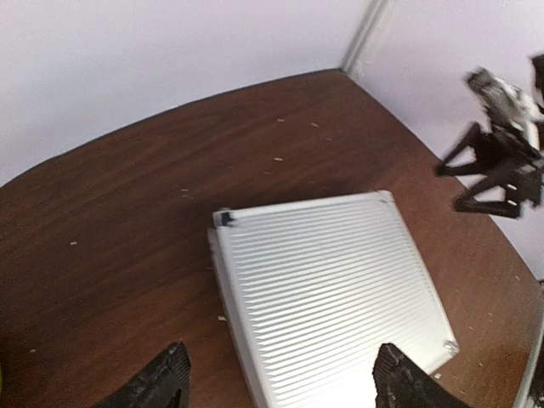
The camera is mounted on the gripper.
Which one is deeper in the image, pixel column 355, row 71 or pixel column 78, row 182? Return JSON.
=> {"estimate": "pixel column 355, row 71"}
Need to know if pixel column 355, row 161 is further from the camera than pixel column 255, row 309. Return JSON.
=> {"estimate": true}
dist pixel column 310, row 231 to pixel column 355, row 161 in inches? Return JSON.
=> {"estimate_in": 8.5}
Please report the distance between the lens and pixel column 310, row 231. Use inches. Return JSON.
=> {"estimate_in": 10.6}
Say the depth of pixel column 144, row 240. Use inches. Return JSON.
=> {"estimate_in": 11.1}
How far does pixel column 255, row 309 sit from pixel column 78, row 182 in inches? Return JSON.
=> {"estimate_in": 10.4}
